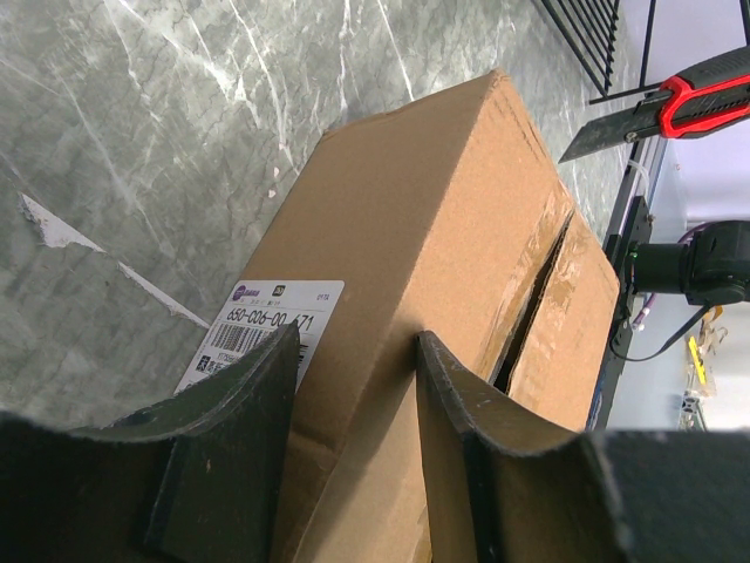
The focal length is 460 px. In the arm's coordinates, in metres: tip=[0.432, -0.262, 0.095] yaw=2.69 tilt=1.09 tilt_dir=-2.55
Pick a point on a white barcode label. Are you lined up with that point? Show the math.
White barcode label: pixel (259, 305)
Where the gripper would land if it went straight down: (355, 338)
Error right in the image ~ -0.003 m
Error up in the image ~ 0.009 m
Image right, in the arm's axes = (cos(yaw), sin(yaw)) = (cos(2.69), sin(2.69)) = (-0.900, 0.436)
Image up, in the arm's axes = (-sin(yaw), cos(yaw)) = (-0.436, -0.900)
Move = error right * image right + error up * image up = -0.003 * (-0.900, 0.436) + 0.009 * (-0.436, -0.900) = (-0.001, -0.009) m
New position = tip + move = (0.432, -0.262) + (-0.001, -0.009) = (0.431, -0.271) m
Length of the move = sqrt((-0.001)**2 + (-0.009)**2) = 0.009 m
Lined up (within 0.02 m)? 0.009 < 0.02, so yes
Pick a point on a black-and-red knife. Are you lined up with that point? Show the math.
Black-and-red knife: pixel (704, 99)
Where the gripper would land if it went straight down: (355, 338)
Error right in the image ~ 0.137 m
Error up in the image ~ 0.098 m
Image right, in the arm's axes = (cos(yaw), sin(yaw)) = (cos(2.69), sin(2.69)) = (-0.900, 0.436)
Image up, in the arm's axes = (-sin(yaw), cos(yaw)) = (-0.436, -0.900)
Move = error right * image right + error up * image up = 0.137 * (-0.900, 0.436) + 0.098 * (-0.436, -0.900) = (-0.166, -0.028) m
New position = tip + move = (0.432, -0.262) + (-0.166, -0.028) = (0.266, -0.290) m
Length of the move = sqrt((-0.166)**2 + (-0.028)**2) = 0.168 m
Lined up (within 0.02 m)? 0.168 >= 0.02, so no
